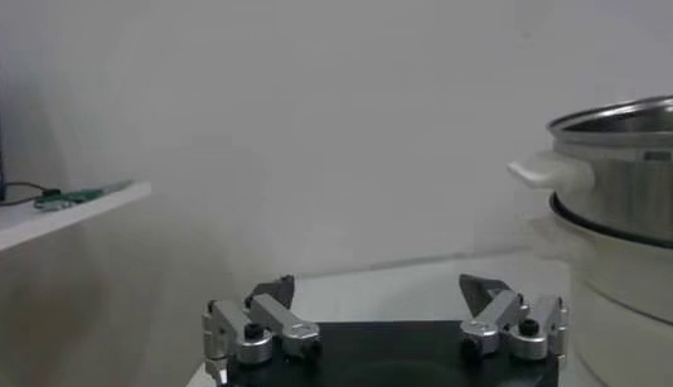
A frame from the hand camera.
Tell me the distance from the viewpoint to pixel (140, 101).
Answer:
Roughly 70.2 centimeters
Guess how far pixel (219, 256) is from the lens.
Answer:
Roughly 74.3 centimeters
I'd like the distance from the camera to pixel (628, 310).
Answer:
Roughly 29.2 centimeters
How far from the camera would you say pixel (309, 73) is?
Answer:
Roughly 64.7 centimeters
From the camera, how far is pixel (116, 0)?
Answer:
Roughly 67.0 centimeters
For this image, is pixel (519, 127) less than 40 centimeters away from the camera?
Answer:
No
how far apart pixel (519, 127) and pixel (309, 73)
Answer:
Roughly 33.5 centimeters
